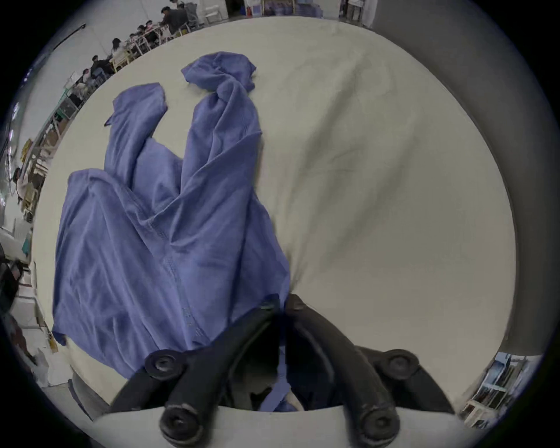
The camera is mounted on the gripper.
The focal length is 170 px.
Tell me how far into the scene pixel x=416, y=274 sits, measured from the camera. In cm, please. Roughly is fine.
9
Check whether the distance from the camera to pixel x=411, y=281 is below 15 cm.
yes
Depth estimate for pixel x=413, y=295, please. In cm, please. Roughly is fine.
9
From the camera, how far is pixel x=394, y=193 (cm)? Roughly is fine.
10
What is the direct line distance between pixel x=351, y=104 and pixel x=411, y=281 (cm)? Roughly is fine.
15
